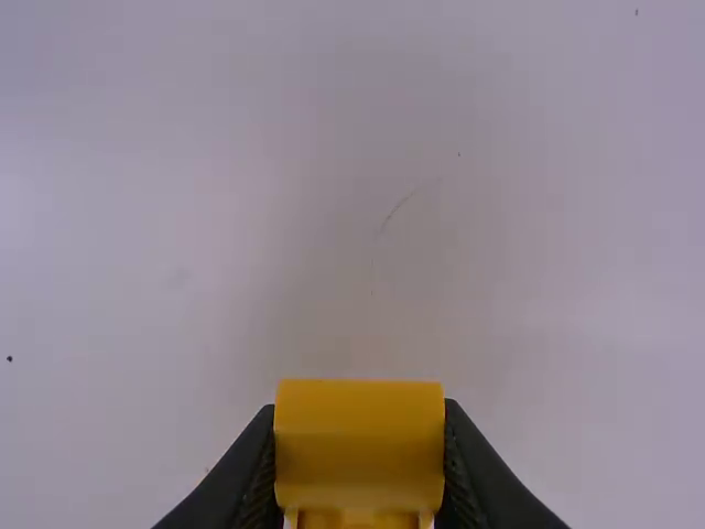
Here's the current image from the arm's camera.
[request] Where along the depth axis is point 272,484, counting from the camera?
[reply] approximately 0.079 metres
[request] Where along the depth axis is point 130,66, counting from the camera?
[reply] approximately 0.123 metres
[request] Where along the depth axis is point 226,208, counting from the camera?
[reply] approximately 0.130 metres
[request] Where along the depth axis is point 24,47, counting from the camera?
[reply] approximately 0.120 metres
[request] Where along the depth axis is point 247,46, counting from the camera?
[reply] approximately 0.124 metres
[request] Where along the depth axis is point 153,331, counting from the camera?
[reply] approximately 0.134 metres
